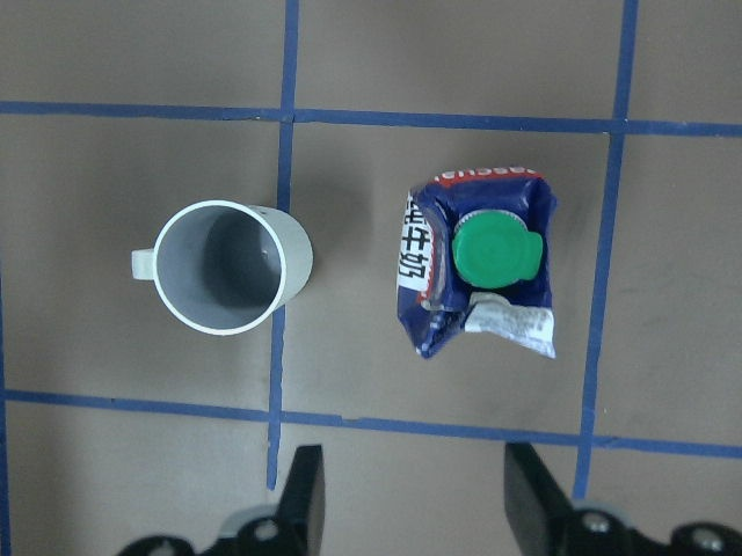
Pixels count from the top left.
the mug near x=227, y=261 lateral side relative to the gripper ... left
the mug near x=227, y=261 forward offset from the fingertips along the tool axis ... 266 mm
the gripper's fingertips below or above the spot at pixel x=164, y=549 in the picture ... above
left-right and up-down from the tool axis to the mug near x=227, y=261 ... 127 mm to the left and 47 mm up
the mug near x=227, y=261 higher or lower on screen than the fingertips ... higher
